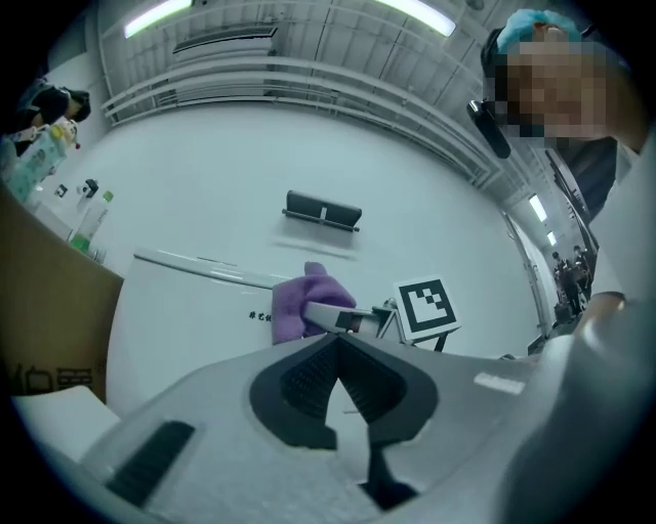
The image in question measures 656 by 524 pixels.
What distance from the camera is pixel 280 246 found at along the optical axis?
1.753 feet

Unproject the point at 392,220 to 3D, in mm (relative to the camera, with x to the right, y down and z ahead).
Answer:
(300, -187, 753)

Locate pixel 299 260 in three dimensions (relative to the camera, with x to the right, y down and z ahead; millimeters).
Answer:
(-117, 12, 530)

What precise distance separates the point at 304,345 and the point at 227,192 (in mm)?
745

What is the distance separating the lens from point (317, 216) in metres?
0.593

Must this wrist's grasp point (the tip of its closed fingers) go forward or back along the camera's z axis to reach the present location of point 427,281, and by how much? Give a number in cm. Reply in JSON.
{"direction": "forward", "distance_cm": 5.3}

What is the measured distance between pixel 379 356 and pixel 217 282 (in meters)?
0.234

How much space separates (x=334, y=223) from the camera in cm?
57.3

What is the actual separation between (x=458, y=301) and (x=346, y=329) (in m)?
0.791

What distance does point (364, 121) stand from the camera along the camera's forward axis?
1453mm

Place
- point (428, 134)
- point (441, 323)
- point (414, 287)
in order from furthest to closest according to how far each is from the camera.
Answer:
point (428, 134) → point (414, 287) → point (441, 323)

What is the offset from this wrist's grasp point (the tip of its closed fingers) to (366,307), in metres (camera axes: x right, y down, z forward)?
(0.107, 0.123, 0.405)

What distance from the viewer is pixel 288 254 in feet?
1.737

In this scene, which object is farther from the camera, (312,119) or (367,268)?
(312,119)

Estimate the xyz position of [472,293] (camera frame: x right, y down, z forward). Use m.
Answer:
(0.793, 0.208, 0.697)

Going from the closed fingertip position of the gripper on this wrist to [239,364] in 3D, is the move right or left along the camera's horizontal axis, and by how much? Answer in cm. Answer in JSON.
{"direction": "left", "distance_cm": 5.5}

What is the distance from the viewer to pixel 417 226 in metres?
0.795

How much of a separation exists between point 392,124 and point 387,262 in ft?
5.560

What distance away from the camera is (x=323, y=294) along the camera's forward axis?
20.5 cm

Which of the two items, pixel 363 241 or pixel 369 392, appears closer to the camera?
pixel 369 392

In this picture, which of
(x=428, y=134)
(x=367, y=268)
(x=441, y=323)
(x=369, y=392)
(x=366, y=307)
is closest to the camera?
(x=369, y=392)

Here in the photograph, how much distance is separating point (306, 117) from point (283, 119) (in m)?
0.263

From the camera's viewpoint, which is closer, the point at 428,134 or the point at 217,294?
the point at 217,294

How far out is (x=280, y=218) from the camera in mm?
585

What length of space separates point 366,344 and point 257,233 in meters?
0.553

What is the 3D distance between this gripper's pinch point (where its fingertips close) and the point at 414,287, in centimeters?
10.2

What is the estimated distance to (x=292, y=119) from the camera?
1095 mm
